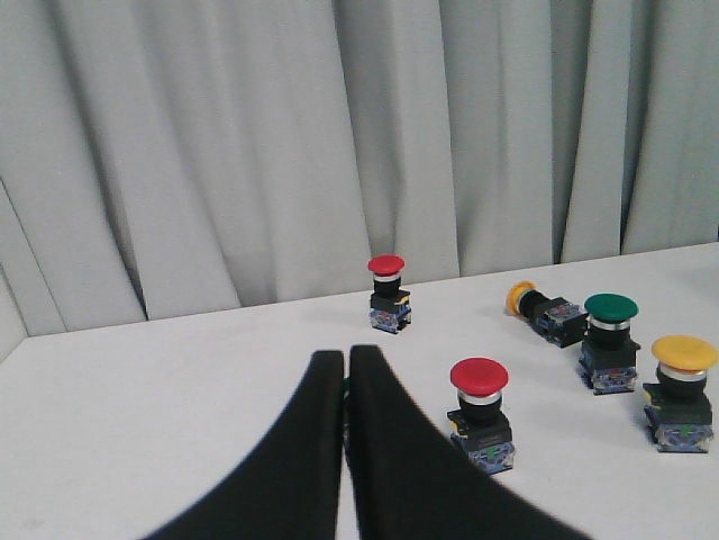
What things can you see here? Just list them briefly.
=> Button-like objects, a white table, a pale curtain, dark gripper fingers
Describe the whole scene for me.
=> Several button-like objects with red, green and yellow caps and dark bases are spread over a white table, and one of them is lying on its side. A pale grey curtain hangs behind the table. Dark gripper fingers reach in from the bottom of the view, partly hiding another object.
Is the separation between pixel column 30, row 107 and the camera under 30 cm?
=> no
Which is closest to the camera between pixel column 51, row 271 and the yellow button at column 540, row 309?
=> the yellow button at column 540, row 309
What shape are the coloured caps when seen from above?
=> The coloured caps are round.
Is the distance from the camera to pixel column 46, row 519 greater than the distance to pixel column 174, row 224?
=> no
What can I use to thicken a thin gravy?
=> Cornstarch mixed with cold water
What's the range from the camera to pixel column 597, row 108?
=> 61.3 cm
